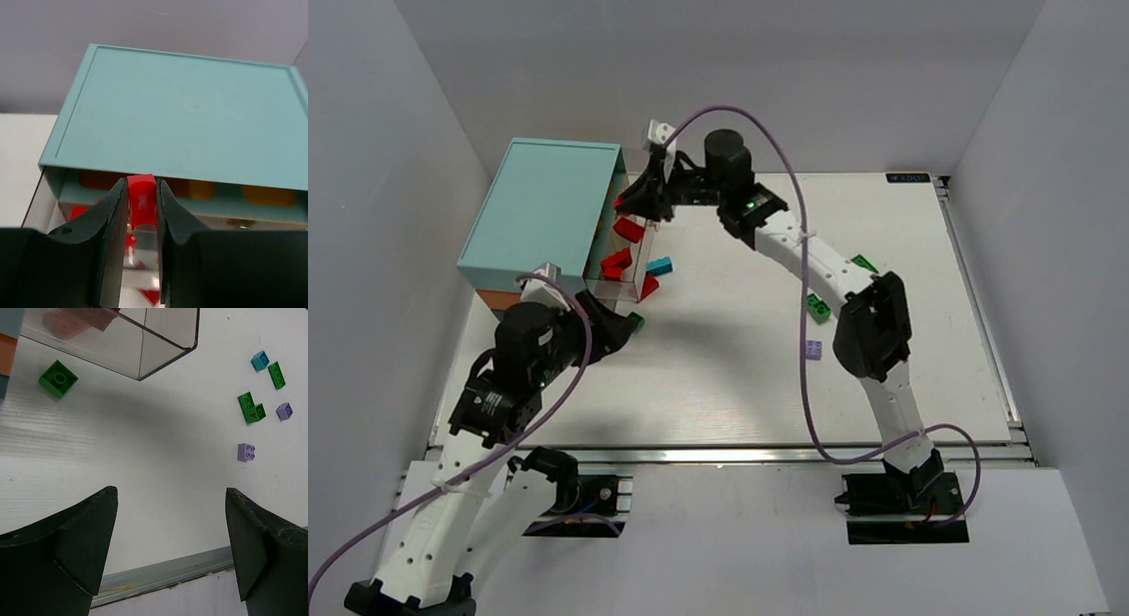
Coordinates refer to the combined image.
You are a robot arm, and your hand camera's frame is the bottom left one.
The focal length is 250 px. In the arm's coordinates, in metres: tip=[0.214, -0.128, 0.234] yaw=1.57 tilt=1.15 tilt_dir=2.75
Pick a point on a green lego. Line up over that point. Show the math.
Green lego: at (59, 378)
Spot straight below the gripper: (63, 493)
Error right in the picture ≈ -0.018 m
Error up in the picture ≈ 0.142 m
Picture right, in the arm's axes = (cos(yaw), sin(yaw)) = (cos(1.57), sin(1.57)) = (0.001, 1.000)
Picture up, in the arm's axes = (-sin(yaw), cos(yaw)) = (-1.000, 0.001)
Move = error right × picture right + error up × picture up = -0.018 × (0.001, 1.000) + 0.142 × (-1.000, 0.001) = (-0.142, -0.018) m
Goal = tip + move = (0.214, -0.128) + (-0.142, -0.018) = (0.072, -0.146) m
Length of the move = √((-0.142)² + (-0.018)²) = 0.143 m
Lined up before moving (within 0.02 m)? 0.143 ≥ 0.02, so no
